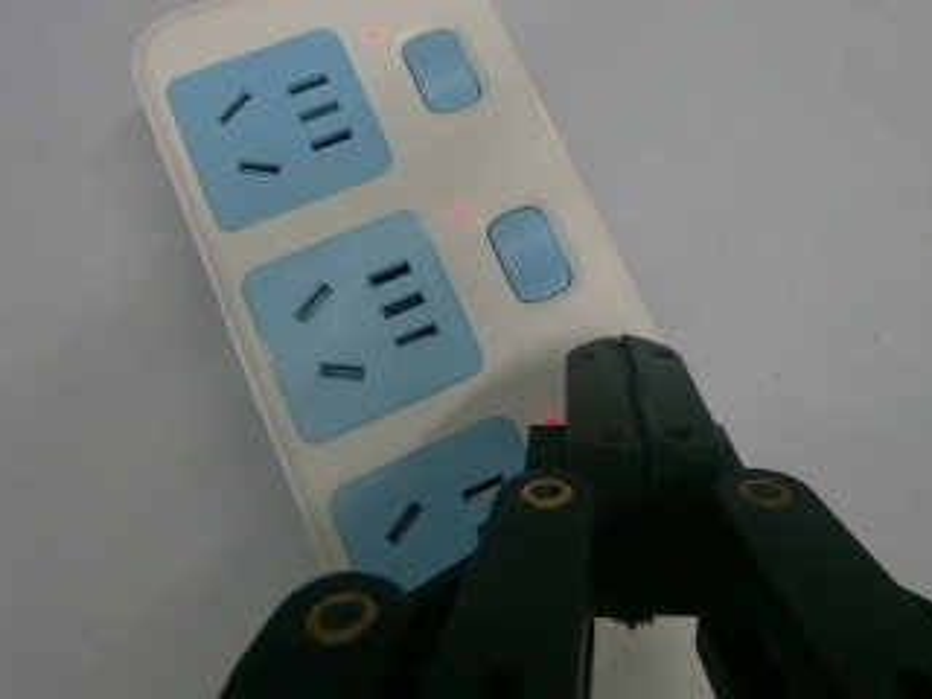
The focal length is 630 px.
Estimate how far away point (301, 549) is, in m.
0.132
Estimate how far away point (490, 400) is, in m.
0.113
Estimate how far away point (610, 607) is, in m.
0.078
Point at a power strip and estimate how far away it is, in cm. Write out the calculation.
Position in the image: (415, 269)
Opposite edges: (231, 326), (579, 186)
Size in pixels = √((579 - 231)² + (326 - 186)²) = 375 px
Real size ≈ 6.9 cm
Distance = focal length × real size / size in pixels = 630 × 6.9 / 375 = 11.6 cm
